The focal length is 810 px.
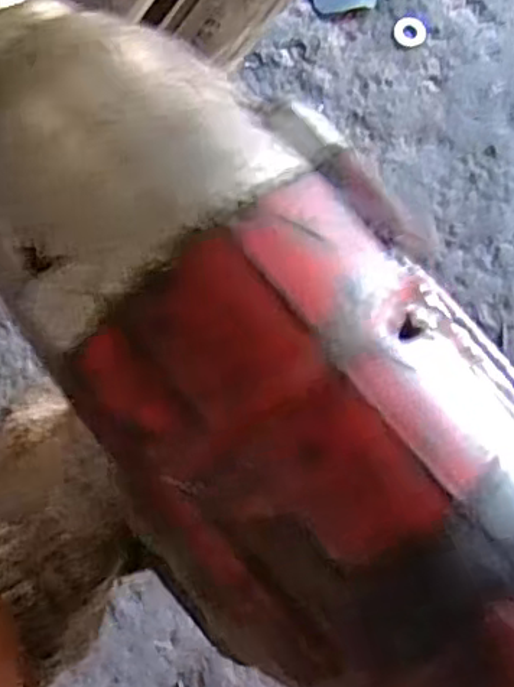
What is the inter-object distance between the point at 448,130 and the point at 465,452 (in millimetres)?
542

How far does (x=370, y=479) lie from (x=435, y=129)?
54.7 cm

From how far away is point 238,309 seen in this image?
12.6 cm

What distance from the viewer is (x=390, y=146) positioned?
62.1cm

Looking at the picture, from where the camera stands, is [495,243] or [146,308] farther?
[495,243]

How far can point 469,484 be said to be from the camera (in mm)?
125

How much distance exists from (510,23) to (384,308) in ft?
1.986

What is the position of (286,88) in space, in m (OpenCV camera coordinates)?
(0.022, -0.195, 0.622)

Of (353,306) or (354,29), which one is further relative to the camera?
(354,29)

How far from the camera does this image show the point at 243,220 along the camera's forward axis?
0.129m

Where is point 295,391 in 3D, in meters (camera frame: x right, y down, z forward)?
(0.006, 0.007, 0.125)

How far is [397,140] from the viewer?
2.043ft

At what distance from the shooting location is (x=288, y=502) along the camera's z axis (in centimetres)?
12.7

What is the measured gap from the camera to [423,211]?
61.5 cm

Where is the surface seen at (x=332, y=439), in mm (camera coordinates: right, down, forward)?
(12, 15, 125)

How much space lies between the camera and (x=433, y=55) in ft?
2.111

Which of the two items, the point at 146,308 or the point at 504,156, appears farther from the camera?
the point at 504,156

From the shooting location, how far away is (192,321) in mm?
127

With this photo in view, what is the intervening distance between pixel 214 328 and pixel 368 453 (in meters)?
0.030

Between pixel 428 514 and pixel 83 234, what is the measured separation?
0.070m

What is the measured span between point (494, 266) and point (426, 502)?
0.516 m
